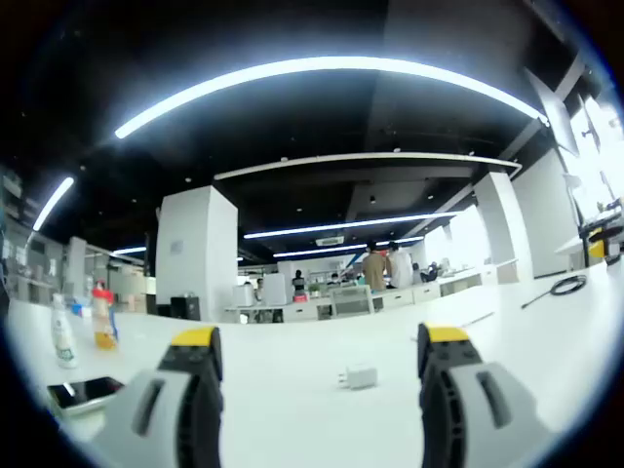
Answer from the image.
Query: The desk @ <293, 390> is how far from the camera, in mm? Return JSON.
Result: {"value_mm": 275}
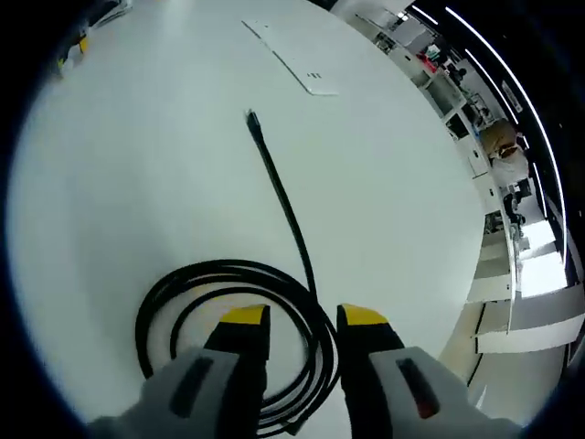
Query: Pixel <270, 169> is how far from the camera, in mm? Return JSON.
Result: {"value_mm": 159}
